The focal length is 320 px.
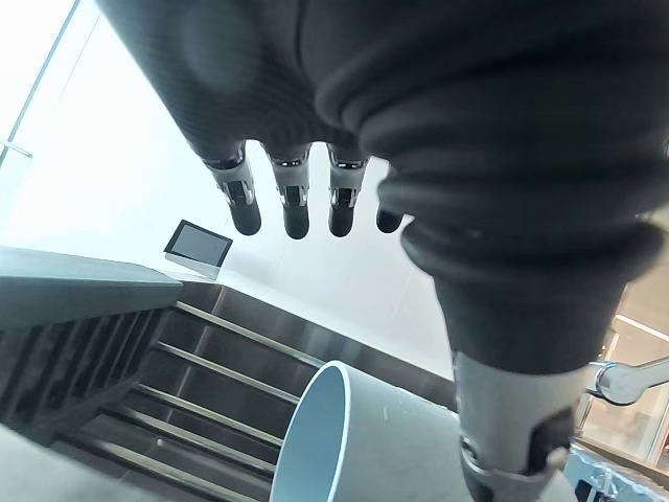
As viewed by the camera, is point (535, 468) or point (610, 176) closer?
point (610, 176)

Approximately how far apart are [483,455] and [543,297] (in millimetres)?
46

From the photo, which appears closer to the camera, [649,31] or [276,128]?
[649,31]

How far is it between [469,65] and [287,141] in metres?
0.057

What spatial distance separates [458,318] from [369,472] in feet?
0.229

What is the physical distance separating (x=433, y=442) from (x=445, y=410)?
0.024 m

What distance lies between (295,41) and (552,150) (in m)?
0.049

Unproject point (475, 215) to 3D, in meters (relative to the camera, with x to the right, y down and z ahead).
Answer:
(0.024, -0.008, 0.058)

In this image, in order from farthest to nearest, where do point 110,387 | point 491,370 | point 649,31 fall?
point 110,387
point 491,370
point 649,31

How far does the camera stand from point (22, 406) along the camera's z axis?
0.144m

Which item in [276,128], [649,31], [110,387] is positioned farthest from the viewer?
[110,387]

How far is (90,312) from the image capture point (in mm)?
154

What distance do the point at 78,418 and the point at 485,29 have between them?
0.258 m

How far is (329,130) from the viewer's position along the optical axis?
0.090 meters

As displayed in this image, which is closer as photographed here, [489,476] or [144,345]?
[489,476]

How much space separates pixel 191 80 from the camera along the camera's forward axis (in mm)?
70

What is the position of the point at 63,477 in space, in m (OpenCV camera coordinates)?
(-0.083, 0.064, 0.091)

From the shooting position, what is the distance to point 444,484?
10.6 cm

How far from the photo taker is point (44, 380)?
15.0 cm

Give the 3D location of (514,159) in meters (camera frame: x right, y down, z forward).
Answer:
(0.028, -0.017, 0.053)

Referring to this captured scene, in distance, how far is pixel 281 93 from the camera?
7.3 cm

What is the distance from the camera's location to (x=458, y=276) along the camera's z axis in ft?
0.199

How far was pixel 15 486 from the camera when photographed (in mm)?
78
